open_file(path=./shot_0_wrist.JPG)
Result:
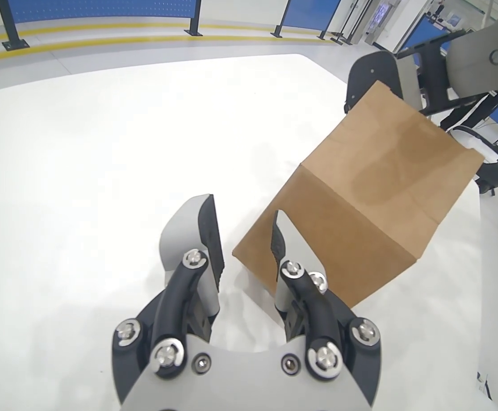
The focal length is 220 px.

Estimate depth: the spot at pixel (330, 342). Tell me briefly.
Looks like 5.9 cm.
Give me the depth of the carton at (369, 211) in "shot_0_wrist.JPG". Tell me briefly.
Approximately 11.6 cm.
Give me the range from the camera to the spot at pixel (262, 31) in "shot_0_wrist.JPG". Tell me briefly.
I'd say 281.3 cm.
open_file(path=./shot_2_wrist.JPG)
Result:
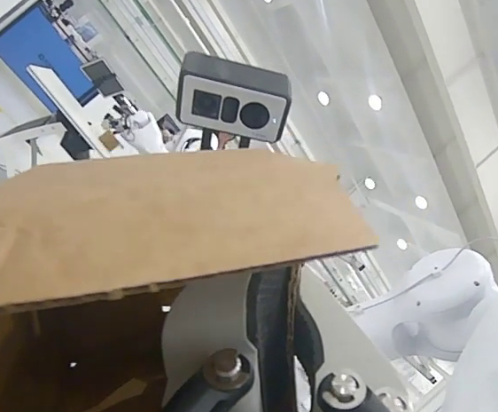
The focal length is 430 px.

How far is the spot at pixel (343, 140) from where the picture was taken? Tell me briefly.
The depth is 661.7 cm.
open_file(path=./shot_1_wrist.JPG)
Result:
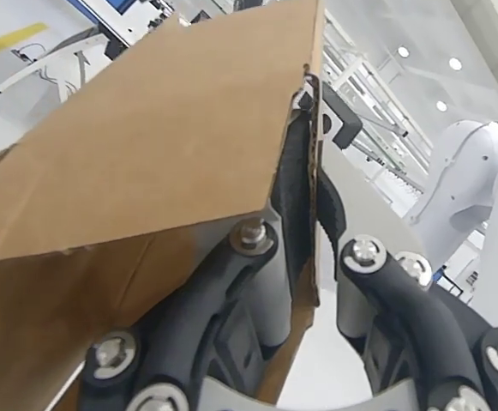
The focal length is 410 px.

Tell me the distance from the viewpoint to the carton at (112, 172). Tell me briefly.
About 9.0 cm.
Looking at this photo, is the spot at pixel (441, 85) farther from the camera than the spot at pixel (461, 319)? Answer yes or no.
Yes.
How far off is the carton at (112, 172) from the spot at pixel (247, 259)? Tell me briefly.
Straight line: 3.4 cm.
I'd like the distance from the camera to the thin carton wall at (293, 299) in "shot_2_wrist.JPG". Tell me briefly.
I'd estimate 10.8 cm.
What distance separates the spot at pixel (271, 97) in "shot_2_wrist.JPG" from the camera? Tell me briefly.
25.4 cm or so.
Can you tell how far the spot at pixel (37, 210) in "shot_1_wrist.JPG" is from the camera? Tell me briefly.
It's 8.5 cm away.
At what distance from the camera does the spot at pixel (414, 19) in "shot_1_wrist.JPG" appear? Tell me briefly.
The depth is 547.9 cm.
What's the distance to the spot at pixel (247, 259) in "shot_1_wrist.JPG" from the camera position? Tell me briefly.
Estimated at 9.1 cm.
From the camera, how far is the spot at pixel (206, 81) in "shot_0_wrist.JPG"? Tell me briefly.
Looks like 36.9 cm.
